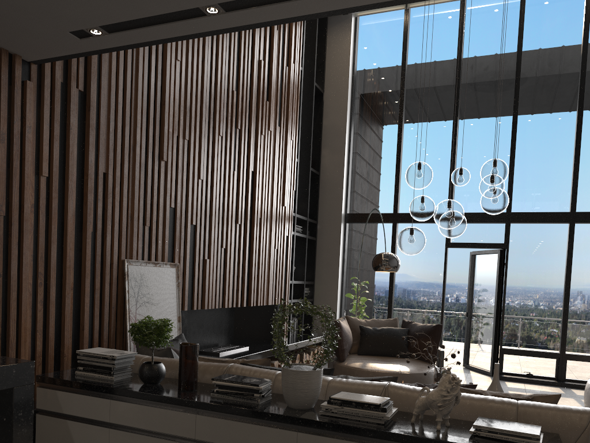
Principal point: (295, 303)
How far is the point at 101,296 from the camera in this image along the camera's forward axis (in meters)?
3.89

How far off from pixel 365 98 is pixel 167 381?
22.9ft

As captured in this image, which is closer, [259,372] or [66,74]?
[259,372]

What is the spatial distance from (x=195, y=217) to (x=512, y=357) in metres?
5.38

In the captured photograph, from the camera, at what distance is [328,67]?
845 cm

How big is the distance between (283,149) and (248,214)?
53.7 inches

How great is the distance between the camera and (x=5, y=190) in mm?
3071

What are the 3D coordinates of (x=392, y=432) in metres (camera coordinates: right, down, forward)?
(0.43, 0.57, 2.24)

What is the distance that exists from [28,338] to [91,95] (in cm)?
177

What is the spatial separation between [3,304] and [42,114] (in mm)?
1254

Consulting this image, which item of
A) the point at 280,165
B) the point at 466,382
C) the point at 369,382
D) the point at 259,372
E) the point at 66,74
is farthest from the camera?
the point at 466,382

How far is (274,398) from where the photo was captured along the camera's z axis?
9.10ft

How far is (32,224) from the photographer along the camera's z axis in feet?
10.7

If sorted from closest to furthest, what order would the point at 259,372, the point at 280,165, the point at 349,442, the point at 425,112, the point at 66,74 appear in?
the point at 349,442 < the point at 259,372 < the point at 66,74 < the point at 280,165 < the point at 425,112

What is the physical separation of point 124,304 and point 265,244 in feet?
8.64

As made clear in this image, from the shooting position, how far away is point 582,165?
730 centimetres

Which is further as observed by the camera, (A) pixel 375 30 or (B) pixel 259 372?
(A) pixel 375 30

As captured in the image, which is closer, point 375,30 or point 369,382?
point 369,382

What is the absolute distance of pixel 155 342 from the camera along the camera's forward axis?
2923 mm

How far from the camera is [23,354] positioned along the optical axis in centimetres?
325

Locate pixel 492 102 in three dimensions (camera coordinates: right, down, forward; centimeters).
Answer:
(304, -307, 773)

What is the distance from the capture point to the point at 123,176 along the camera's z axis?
157 inches

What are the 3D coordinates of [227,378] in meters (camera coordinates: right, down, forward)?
(-0.37, 0.41, 2.76)
